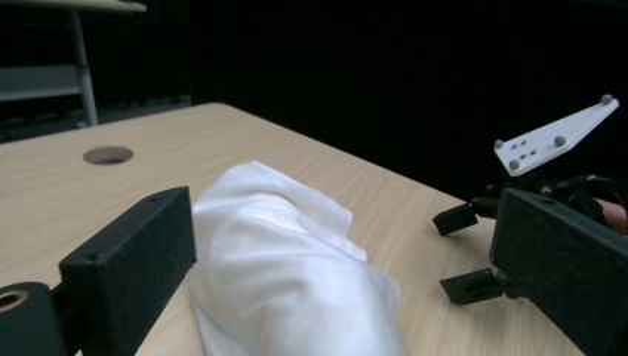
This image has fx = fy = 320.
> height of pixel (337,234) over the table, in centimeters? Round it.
5
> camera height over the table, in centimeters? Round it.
20
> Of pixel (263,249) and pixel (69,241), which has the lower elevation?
pixel (69,241)
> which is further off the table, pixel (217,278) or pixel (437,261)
pixel (217,278)
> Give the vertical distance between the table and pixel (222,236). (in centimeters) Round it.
6
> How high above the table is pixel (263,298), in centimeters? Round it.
6
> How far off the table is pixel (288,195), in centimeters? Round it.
7
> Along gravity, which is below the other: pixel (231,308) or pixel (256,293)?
pixel (231,308)
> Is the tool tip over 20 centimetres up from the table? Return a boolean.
False.
